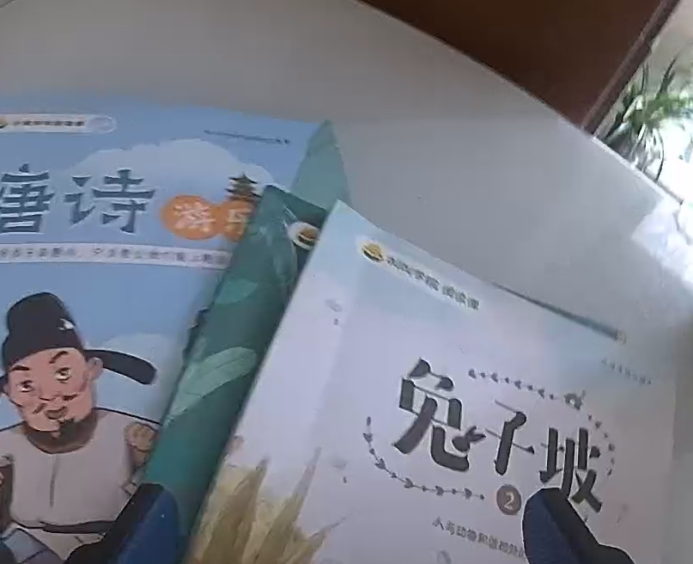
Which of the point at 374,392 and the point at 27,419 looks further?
the point at 374,392

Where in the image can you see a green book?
(225, 338)

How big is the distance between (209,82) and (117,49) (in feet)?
0.205

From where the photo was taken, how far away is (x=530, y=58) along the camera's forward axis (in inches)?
11.46

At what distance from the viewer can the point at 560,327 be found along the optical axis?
7.97 inches

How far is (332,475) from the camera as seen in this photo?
0.131 m

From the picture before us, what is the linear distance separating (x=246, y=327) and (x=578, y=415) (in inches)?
4.85

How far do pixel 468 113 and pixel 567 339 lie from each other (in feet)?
0.441

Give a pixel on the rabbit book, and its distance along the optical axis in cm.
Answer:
[420,552], 13.0 cm

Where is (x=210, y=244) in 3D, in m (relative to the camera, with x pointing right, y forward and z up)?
(-0.044, 0.170, 0.013)

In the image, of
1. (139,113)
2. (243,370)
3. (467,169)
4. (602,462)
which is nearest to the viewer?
(243,370)

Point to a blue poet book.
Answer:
[27, 331]

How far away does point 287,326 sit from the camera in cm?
15.0

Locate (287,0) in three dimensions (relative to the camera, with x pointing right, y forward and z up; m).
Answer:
(-0.036, 0.297, 0.178)

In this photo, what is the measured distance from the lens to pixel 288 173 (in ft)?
0.672

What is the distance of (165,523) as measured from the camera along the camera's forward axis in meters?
0.093

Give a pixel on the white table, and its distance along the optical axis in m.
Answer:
(479, 125), 0.266 m

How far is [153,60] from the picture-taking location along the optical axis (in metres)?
0.246

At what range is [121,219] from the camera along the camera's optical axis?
0.529ft

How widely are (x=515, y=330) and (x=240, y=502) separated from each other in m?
0.121

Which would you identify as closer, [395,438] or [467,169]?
[395,438]
